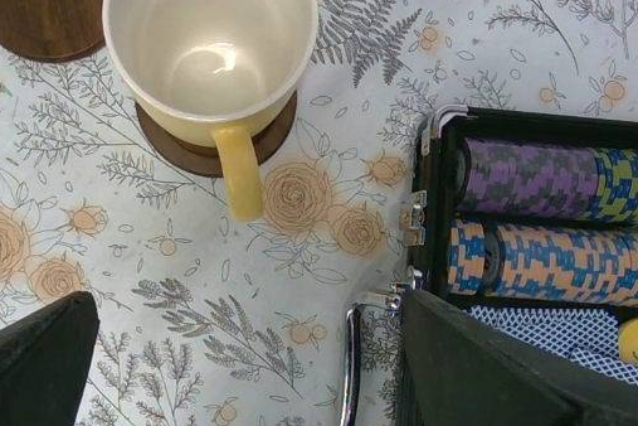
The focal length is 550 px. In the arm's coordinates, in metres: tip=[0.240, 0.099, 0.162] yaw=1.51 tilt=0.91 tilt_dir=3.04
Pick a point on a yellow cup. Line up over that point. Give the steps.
Yellow cup: at (209, 33)
Where the gripper would land: (237, 278)
Error right in the picture: about -0.015 m
Error up in the picture: about 0.132 m
Picture right, in the arm's axes = (cos(yaw), sin(yaw)) = (cos(1.51), sin(1.51)) = (0.061, 0.998)
Picture up, in the arm's axes = (-sin(yaw), cos(yaw)) = (-0.998, 0.061)
Move = error right * picture right + error up * picture up = -0.015 * (0.061, 0.998) + 0.132 * (-0.998, 0.061) = (-0.133, -0.007) m
Target = tip + move = (0.240, 0.099) + (-0.133, -0.007) = (0.107, 0.092) m
Distance to move = sqrt((-0.133)^2 + (-0.007)^2) = 0.133 m
Already lined up (within 0.02 m)? 0.133 >= 0.02, so no
